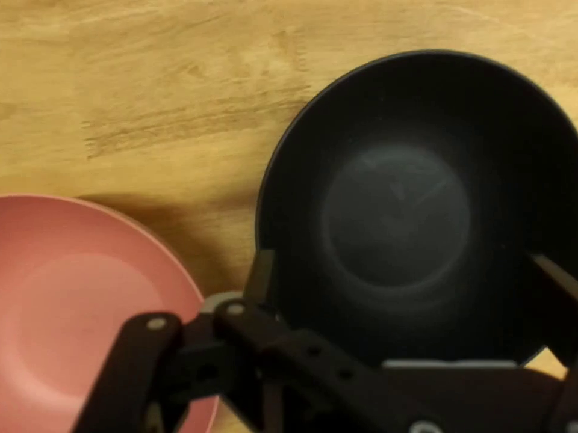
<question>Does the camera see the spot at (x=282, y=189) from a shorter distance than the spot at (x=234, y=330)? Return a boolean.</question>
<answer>false</answer>
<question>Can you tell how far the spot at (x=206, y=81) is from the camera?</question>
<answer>The z-distance from the camera to the spot at (x=206, y=81) is 261 mm.</answer>
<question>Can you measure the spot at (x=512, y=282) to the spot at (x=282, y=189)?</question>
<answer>The estimated distance from the spot at (x=282, y=189) to the spot at (x=512, y=282) is 139 mm.</answer>
